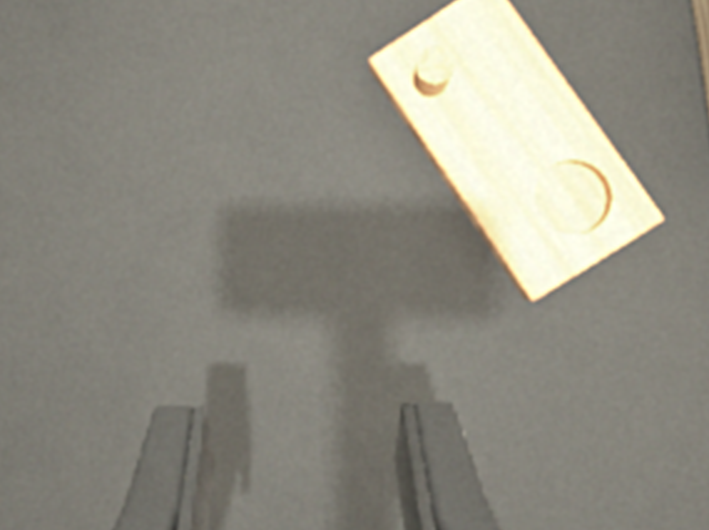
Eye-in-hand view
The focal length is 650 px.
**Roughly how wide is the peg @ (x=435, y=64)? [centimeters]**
1

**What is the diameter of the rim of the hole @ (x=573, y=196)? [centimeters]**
2

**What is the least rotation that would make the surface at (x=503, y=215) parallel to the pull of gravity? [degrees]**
90

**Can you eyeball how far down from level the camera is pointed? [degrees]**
89

